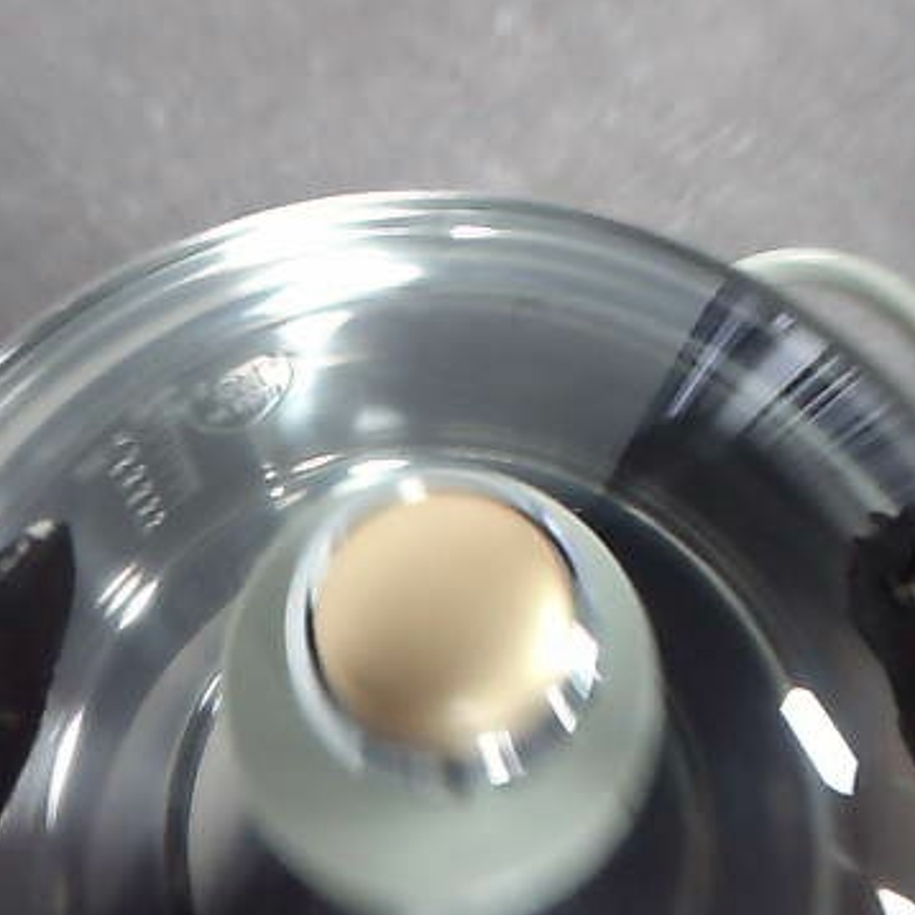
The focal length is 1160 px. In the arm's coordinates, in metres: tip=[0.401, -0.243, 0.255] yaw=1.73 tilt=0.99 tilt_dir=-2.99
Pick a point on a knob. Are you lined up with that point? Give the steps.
Knob: at (451, 691)
Where the gripper would land, going straight down: (465, 688)
Offset right in the picture ≈ -0.002 m
Offset up in the picture ≈ -0.001 m
Picture right, in the arm's axes = (cos(yaw), sin(yaw)) = (cos(1.73), sin(1.73)) = (-0.159, 0.987)
Picture up, in the arm's axes = (-sin(yaw), cos(yaw)) = (-0.987, -0.159)
Move = offset right · picture right + offset up · picture up = -0.002 · (-0.159, 0.987) + (-0.001) · (-0.987, -0.159) = (0.001, -0.002) m
New position = tip + move = (0.401, -0.243) + (0.001, -0.002) = (0.402, -0.245) m
Length of the move = √(0.001² + (-0.002)²) = 0.002 m
Lined up (within 0.02 m)? 0.002 < 0.02, so yes
